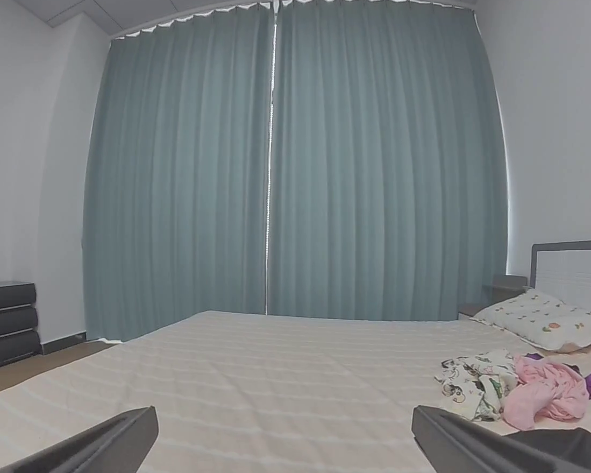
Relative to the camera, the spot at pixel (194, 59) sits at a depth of 2.07 m.
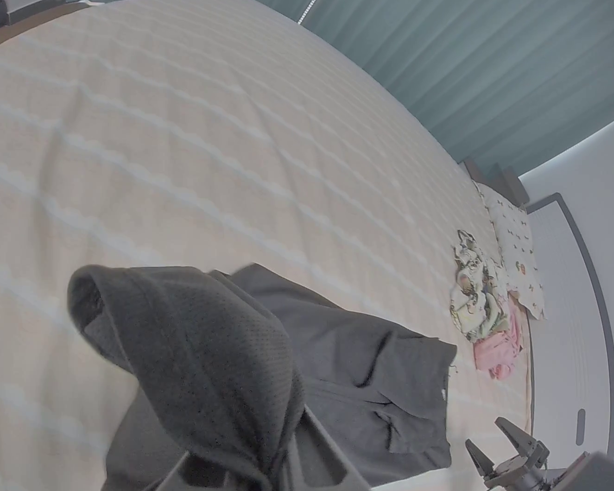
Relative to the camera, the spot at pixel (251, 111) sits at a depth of 0.34 m.
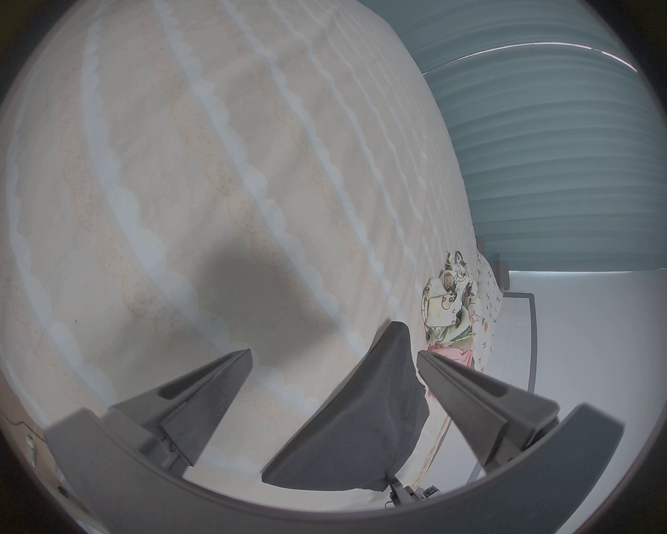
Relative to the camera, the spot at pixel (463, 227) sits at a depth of 0.64 m.
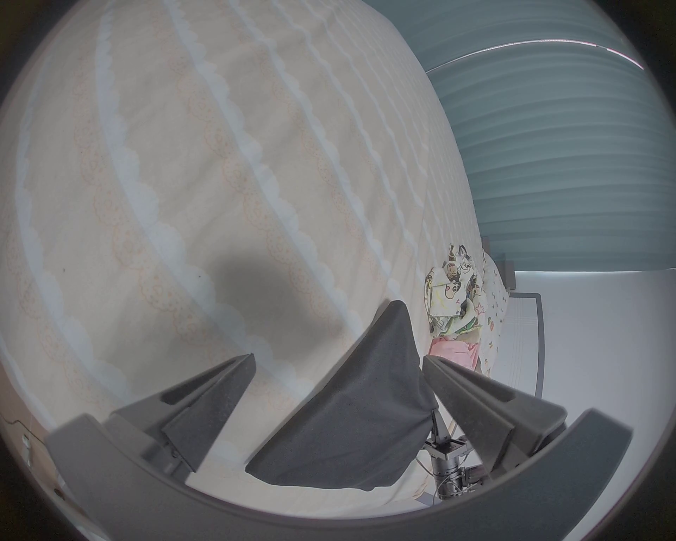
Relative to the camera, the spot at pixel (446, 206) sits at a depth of 0.41 m.
